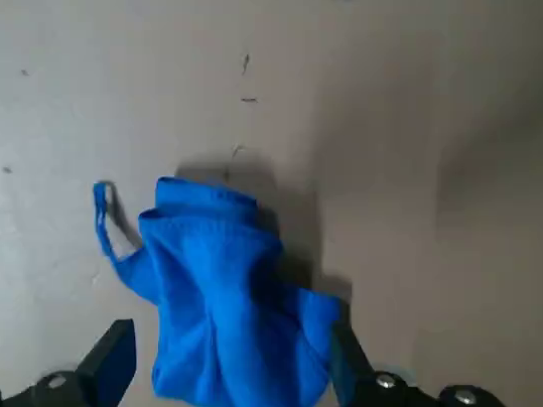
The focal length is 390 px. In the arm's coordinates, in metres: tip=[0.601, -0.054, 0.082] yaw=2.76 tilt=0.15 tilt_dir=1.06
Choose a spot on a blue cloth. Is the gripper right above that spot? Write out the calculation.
Blue cloth: at (225, 303)
Where the gripper would land: (240, 280)
Error right in the picture ≈ -0.009 m
Error up in the picture ≈ -0.015 m
Picture right, in the arm's axes = (cos(yaw), sin(yaw)) = (cos(2.76), sin(2.76)) = (-0.928, 0.372)
Picture up, in the arm's axes = (-sin(yaw), cos(yaw)) = (-0.372, -0.928)
Move = error right × picture right + error up × picture up = -0.009 × (-0.928, 0.372) + (-0.015) × (-0.372, -0.928) = (0.014, 0.011) m
Goal = tip + move = (0.601, -0.054) + (0.014, 0.011) = (0.615, -0.043) m
Distance to move = √(0.014² + 0.011²) = 0.018 m
Lined up (within 0.02 m)? 0.018 < 0.02, so yes
